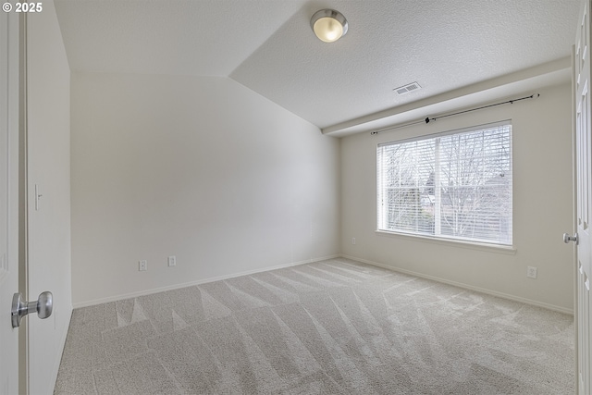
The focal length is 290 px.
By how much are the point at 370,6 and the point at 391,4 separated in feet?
0.55

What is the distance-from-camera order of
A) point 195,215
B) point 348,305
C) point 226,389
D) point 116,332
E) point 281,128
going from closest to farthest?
point 226,389
point 116,332
point 348,305
point 195,215
point 281,128

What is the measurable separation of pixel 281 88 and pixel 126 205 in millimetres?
2413

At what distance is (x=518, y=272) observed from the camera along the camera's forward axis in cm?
313

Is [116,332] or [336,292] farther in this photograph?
[336,292]

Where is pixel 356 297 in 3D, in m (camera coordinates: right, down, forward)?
(0.68, 1.13, 3.23)

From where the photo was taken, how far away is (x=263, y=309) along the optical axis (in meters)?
2.93

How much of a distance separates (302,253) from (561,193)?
331cm

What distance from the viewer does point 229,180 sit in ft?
13.1

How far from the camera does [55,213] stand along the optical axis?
6.87 ft

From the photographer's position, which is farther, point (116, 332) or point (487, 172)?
point (487, 172)

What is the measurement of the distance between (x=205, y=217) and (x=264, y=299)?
4.42 ft

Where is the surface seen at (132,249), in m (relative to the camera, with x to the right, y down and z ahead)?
(-1.90, 0.60, 3.33)

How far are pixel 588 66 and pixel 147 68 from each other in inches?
145

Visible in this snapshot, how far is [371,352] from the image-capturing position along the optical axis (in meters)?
2.11

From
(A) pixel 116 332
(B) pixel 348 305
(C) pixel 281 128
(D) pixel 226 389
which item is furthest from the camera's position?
(C) pixel 281 128

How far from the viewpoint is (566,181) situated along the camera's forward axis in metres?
2.81

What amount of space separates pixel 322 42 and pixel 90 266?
3.39m

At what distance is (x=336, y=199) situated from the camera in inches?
205

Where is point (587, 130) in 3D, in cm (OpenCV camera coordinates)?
(113, -26, 111)

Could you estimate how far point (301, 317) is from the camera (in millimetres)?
2717

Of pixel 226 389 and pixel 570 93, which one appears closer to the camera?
pixel 226 389

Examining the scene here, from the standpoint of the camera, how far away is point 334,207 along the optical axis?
17.0 feet
